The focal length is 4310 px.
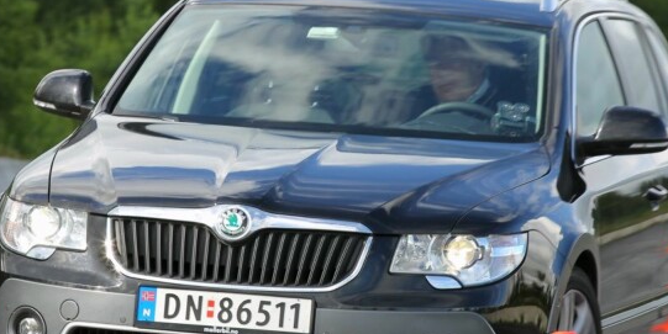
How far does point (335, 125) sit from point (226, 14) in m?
1.60

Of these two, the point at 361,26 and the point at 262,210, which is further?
the point at 361,26

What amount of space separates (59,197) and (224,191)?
639mm

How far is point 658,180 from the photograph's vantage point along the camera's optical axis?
56.7ft

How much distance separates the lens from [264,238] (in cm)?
1323

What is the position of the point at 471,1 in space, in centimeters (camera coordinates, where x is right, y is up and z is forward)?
(52, 63, 1644)

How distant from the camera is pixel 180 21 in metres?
16.7

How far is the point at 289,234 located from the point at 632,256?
3379 millimetres

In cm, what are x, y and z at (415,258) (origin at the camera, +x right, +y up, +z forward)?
(25, -28, 1327)

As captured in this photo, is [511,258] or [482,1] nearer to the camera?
[511,258]

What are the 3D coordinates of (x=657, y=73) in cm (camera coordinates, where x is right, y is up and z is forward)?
(146, 42, 1941)

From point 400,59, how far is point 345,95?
361 mm

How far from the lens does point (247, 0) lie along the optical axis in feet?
54.7

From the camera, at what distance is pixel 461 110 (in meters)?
15.4

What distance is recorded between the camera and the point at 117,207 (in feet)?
44.2

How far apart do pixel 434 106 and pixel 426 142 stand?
60 cm

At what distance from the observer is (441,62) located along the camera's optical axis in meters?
15.7

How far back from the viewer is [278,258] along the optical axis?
43.4 ft

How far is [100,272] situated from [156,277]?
0.20 meters

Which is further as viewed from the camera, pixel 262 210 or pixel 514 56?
pixel 514 56

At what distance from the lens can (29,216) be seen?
13846mm
